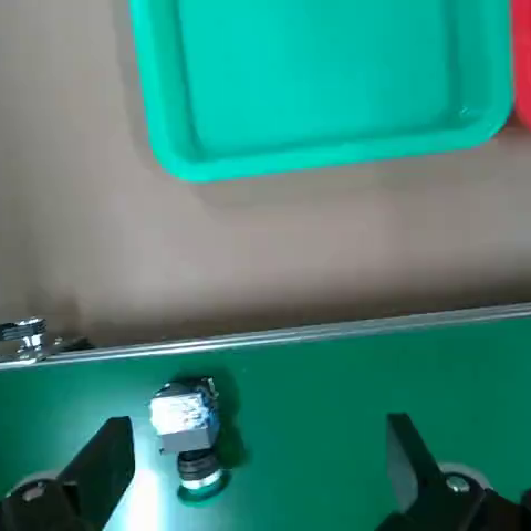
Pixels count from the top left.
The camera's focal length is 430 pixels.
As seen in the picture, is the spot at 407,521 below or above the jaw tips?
Below

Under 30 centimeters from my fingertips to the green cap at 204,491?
Yes

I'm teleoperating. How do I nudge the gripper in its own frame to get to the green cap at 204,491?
4.9 centimeters to the left, 11.6 centimeters down, 12.6 centimeters forward

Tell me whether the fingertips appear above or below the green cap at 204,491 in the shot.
Above

